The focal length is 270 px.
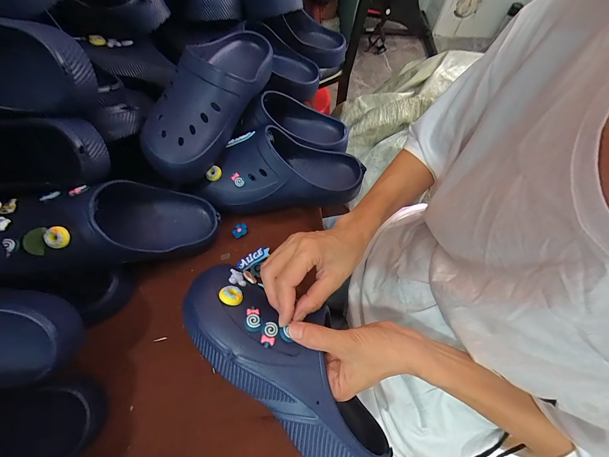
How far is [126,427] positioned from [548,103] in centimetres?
53.6

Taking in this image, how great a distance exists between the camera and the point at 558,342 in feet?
0.629

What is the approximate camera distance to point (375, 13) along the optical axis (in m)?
1.537

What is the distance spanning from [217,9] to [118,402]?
0.623m

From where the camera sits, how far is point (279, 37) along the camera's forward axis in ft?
1.830

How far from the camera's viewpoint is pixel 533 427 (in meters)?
0.248

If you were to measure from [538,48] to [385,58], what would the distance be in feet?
5.924

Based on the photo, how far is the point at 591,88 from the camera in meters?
0.176

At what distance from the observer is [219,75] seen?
358 mm

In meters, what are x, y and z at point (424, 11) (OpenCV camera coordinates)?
(0.785, -1.422, 1.787)

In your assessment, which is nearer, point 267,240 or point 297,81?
point 267,240

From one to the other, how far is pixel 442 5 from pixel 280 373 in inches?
88.05

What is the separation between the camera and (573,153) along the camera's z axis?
171 mm

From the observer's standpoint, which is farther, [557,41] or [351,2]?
[351,2]

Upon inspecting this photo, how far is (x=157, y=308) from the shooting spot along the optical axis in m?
0.386

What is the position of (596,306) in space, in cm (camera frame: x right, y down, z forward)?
(17.2, 4.6, 16.0)

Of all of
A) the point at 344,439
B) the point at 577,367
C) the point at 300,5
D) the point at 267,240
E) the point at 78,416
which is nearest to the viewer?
the point at 577,367

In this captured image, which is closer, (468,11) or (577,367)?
(577,367)

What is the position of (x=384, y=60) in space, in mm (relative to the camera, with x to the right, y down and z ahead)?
(502, -1056, 1709)

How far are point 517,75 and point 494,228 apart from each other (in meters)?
0.133

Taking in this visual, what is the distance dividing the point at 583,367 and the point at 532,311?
1.69 inches

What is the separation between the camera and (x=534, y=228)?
0.197 m

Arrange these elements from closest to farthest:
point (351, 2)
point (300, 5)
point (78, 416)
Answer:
point (78, 416)
point (300, 5)
point (351, 2)
